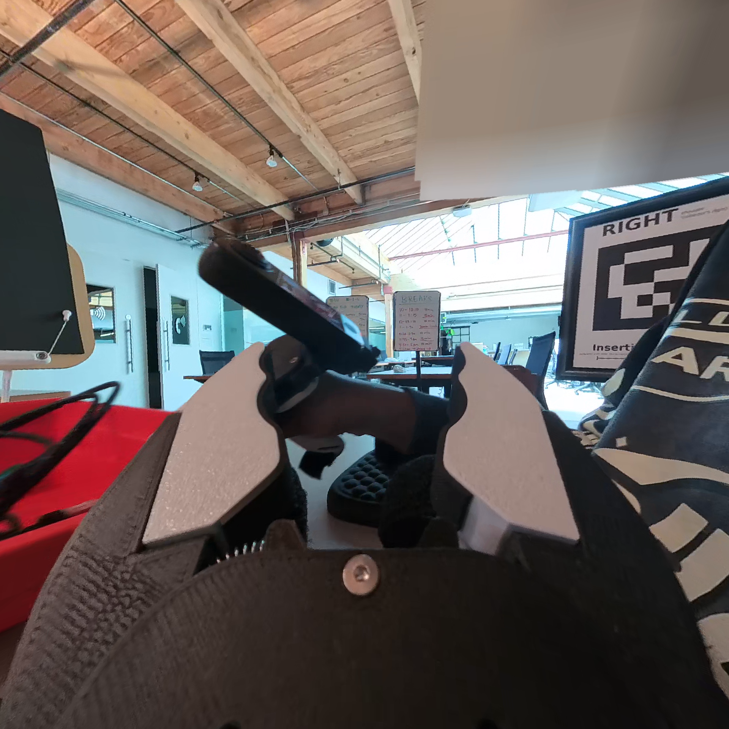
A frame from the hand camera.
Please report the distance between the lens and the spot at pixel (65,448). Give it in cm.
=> I'd estimate 24.0 cm.
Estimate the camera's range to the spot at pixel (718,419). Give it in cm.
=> Around 14.6 cm.
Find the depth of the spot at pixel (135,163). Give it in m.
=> Estimated at 3.959 m.
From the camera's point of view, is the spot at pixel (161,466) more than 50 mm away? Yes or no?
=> yes
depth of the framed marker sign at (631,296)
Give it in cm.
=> Close to 50.3 cm.
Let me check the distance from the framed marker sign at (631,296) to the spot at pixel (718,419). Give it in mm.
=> They're about 469 mm apart.
